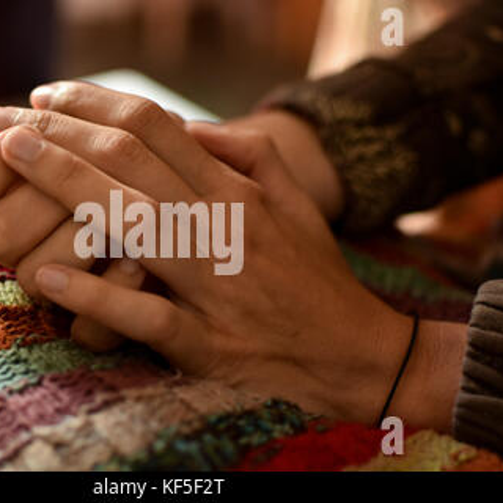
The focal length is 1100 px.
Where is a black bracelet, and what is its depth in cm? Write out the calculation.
Position in the image: (401, 368)
Opposite edges: (379, 426), (418, 313)
Size in pixels = √((418 − 379)² + (426 − 313)²) = 120 px
Actual size ≈ 4.8 cm
Distance = focal length × actual size / size in pixels = 1100 × 4.8 / 120 = 44.0 cm
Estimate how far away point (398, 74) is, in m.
0.53
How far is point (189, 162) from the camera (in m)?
0.42
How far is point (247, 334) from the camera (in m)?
0.41
